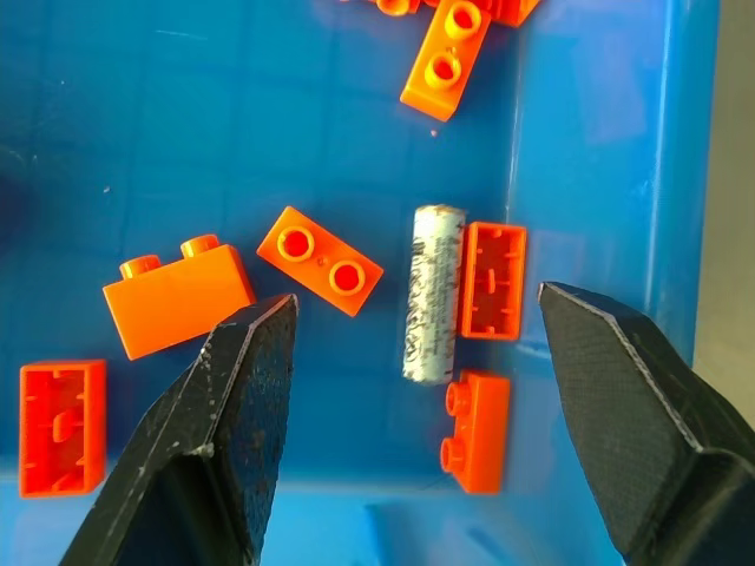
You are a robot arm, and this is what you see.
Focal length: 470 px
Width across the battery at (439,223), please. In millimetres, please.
roughly 13 millimetres
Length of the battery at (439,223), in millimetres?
roughly 48 millimetres
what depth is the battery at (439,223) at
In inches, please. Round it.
roughly 5 inches
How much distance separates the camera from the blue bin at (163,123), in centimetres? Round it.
roughly 13 centimetres
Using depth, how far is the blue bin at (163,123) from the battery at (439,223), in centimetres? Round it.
roughly 8 centimetres
